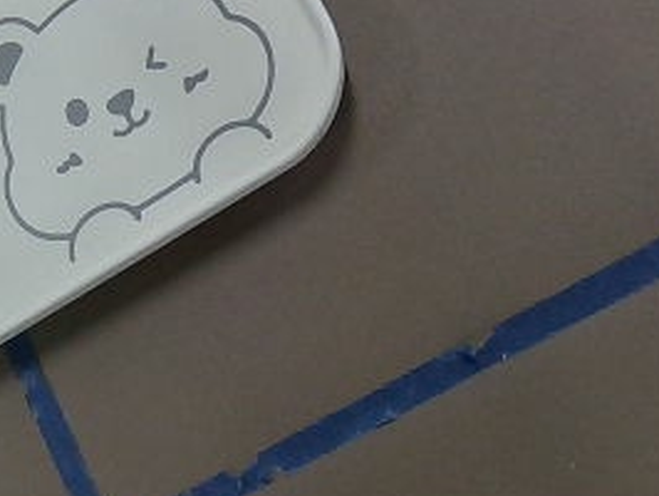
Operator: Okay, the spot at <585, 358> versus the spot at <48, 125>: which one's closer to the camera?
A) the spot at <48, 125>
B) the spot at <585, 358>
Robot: B
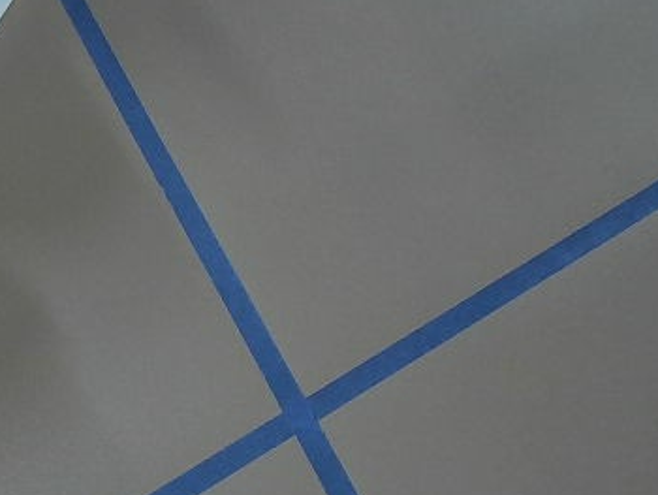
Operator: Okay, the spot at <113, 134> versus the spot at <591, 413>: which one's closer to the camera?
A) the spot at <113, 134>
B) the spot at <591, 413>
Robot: B
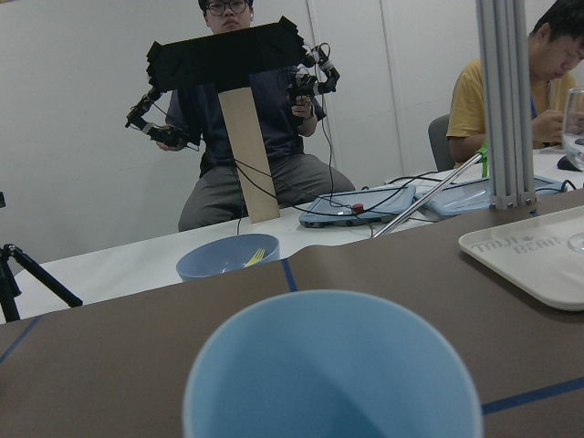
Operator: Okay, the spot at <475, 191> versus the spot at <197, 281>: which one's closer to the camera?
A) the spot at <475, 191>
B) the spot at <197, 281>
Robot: B
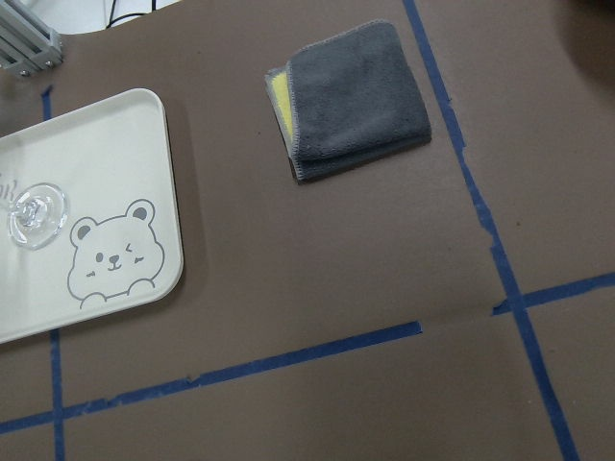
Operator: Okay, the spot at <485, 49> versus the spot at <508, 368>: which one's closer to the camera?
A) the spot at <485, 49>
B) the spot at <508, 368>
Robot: B
